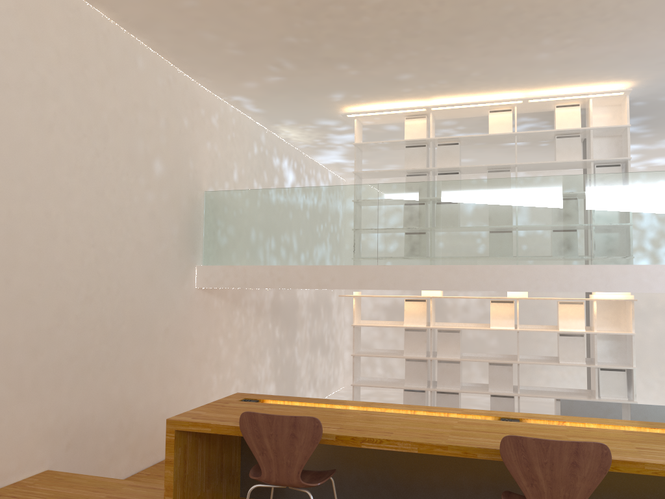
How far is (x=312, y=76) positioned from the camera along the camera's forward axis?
562 centimetres

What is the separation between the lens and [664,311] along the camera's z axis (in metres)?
9.24

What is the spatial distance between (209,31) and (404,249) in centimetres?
251

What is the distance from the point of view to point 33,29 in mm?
3825

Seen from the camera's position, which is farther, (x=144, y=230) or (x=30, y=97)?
(x=144, y=230)

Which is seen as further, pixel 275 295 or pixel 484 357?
pixel 275 295

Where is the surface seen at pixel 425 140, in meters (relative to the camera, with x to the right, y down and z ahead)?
(1.03, -1.21, 6.34)

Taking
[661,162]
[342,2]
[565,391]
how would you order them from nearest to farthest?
[342,2] < [565,391] < [661,162]

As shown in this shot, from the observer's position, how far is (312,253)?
18.1 feet

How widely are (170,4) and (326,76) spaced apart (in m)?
1.71

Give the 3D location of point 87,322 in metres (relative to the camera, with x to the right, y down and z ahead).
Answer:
(-1.82, 0.54, 4.28)

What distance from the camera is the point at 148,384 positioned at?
4.99 meters

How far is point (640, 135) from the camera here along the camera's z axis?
7.59 meters

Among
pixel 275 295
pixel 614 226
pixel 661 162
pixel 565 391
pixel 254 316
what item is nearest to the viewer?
pixel 614 226

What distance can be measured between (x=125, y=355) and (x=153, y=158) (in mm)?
1712

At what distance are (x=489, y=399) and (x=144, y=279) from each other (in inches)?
265

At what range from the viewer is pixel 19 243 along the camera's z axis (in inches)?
146

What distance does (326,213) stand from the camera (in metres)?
5.51

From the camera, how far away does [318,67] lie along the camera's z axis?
212 inches

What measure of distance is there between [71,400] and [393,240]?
9.65 feet

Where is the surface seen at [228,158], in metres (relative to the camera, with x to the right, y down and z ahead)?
(-1.17, -1.01, 6.44)

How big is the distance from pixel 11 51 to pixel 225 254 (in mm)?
2691
